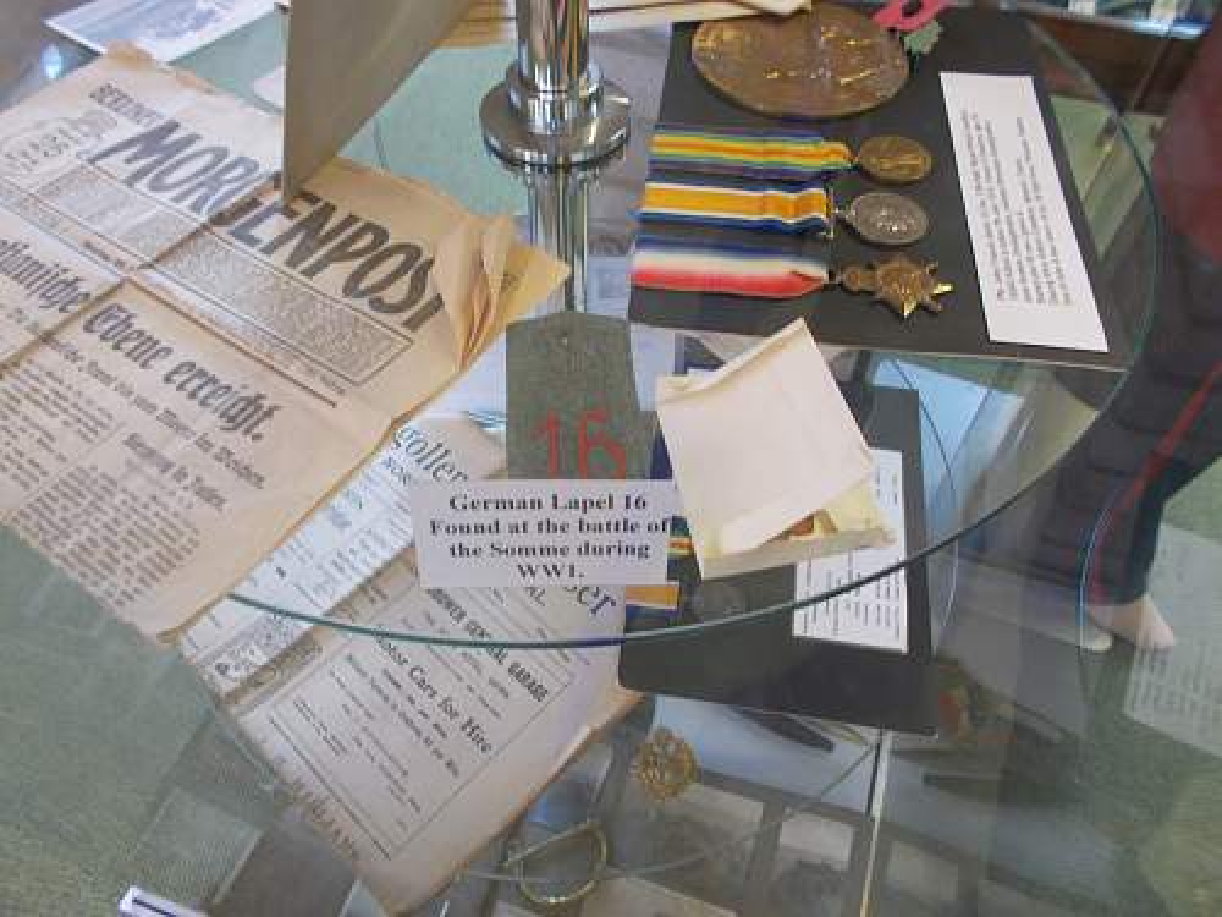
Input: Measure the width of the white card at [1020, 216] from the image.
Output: The white card at [1020, 216]: about 4.8 cm.
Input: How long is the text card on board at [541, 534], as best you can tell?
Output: My estimate is 10.5 cm.
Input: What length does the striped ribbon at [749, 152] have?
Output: Looks like 10.3 cm.
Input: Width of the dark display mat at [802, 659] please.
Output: Probably around 18.0 cm.
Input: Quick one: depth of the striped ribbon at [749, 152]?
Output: Approximately 72.2 cm.
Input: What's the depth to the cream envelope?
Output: Depth: 59.2 cm.
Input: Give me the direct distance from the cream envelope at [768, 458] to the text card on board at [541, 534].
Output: Straight line: 10.0 cm.
